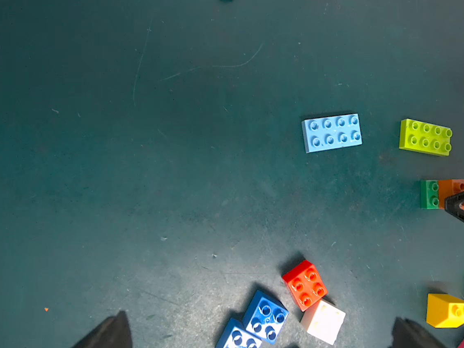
Guess how far the light-blue brick seen at 329,132 is from the lens. About 0.287 metres
How far is the green brick seen at 422,138 from where the picture was taken? About 0.311 metres
The light-blue brick seen at 329,132, length end to end? About 0.063 metres
Find the real distance, not the image one, between the light-blue brick seen at 329,132 and the green brick seen at 422,138. About 0.114 metres
